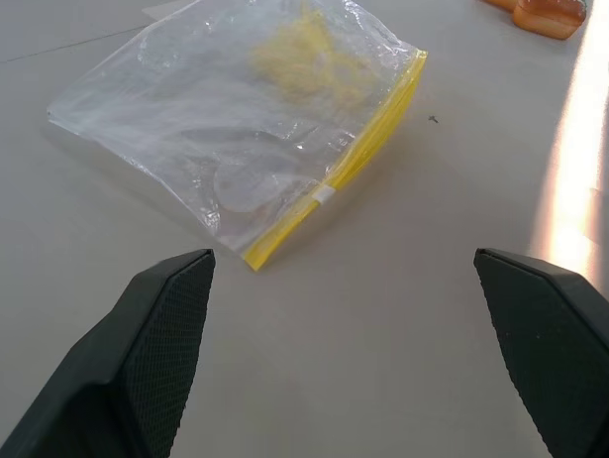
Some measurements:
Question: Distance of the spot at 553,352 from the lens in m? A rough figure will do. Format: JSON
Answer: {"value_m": 0.07}

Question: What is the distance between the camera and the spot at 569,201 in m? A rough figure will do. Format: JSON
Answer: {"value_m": 0.27}

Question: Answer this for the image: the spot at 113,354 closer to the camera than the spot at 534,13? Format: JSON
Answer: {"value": true}

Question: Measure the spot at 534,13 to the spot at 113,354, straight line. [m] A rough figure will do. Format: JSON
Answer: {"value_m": 0.55}

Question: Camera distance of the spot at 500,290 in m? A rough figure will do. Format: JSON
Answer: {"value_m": 0.09}

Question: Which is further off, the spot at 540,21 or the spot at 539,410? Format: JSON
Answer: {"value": "spot at 540,21"}

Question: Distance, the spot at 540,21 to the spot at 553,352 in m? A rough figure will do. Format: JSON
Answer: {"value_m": 0.51}

